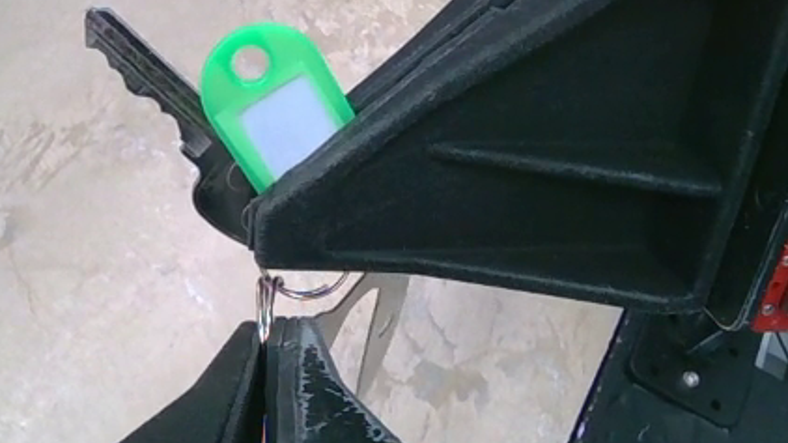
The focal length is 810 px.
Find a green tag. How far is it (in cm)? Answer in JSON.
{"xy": [275, 107], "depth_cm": 14.0}
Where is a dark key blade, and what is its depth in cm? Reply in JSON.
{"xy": [144, 75], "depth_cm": 13.8}
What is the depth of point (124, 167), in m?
0.532
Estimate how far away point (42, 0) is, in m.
0.597
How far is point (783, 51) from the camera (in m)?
0.123
